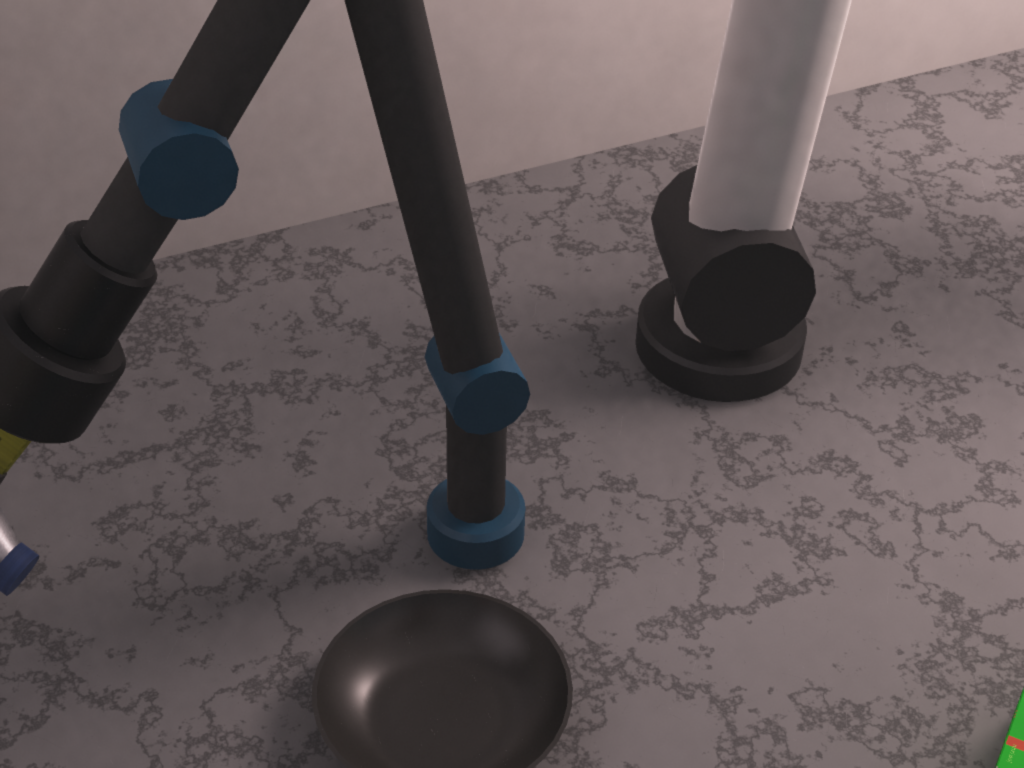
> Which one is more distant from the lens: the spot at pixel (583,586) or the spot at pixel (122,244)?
The spot at pixel (583,586)
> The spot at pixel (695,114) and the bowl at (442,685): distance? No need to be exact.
72 centimetres
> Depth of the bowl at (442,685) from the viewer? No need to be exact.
103 centimetres
